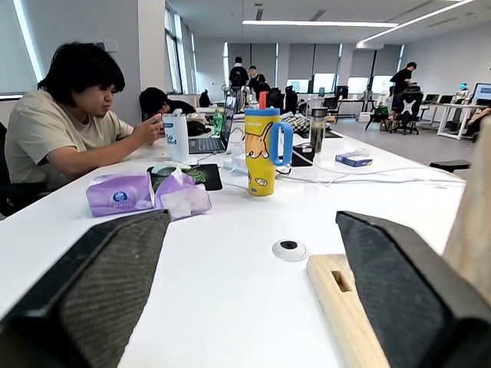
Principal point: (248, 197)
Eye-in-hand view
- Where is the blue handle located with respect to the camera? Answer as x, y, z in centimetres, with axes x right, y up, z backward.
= (7.9, 15.1, -49.1)
